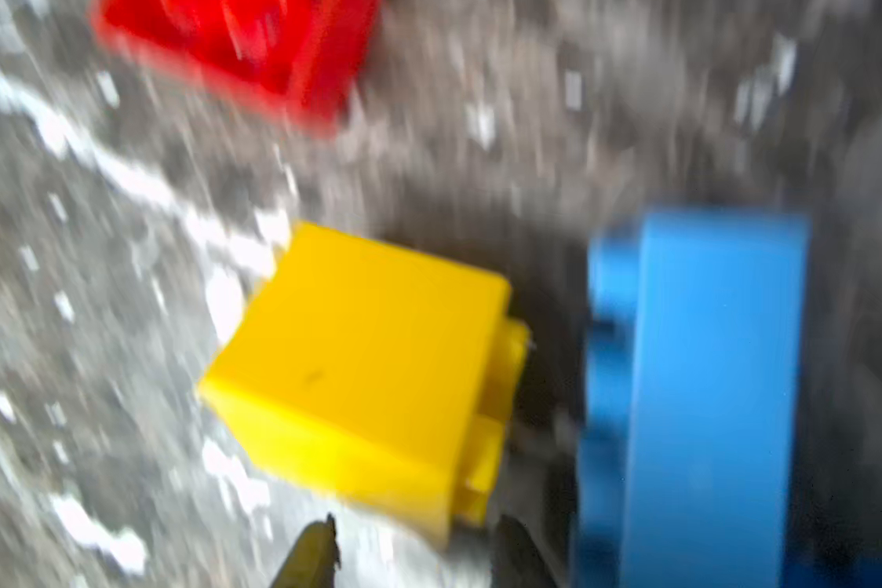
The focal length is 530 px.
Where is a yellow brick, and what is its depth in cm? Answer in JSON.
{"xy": [358, 365], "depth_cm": 7.7}
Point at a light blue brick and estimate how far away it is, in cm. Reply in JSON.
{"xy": [708, 414], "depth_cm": 7.0}
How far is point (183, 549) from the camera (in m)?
0.130
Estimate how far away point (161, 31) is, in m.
0.104
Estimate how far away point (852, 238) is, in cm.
9.2
